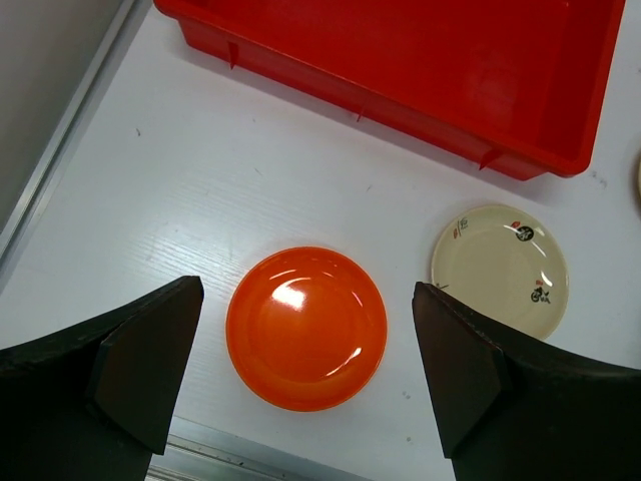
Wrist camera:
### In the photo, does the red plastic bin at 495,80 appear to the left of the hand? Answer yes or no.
no

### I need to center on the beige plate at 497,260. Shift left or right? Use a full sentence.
For alignment with the beige plate at 497,260, the direction of travel is right.

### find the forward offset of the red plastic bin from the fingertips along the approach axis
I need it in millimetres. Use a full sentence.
The approach-axis offset between the TCP and the red plastic bin is 357 millimeters.

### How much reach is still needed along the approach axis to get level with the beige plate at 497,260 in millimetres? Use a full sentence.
Counting only the direction the gripper points, the beige plate at 497,260 is ahead of the jaw tips by 173 millimeters.

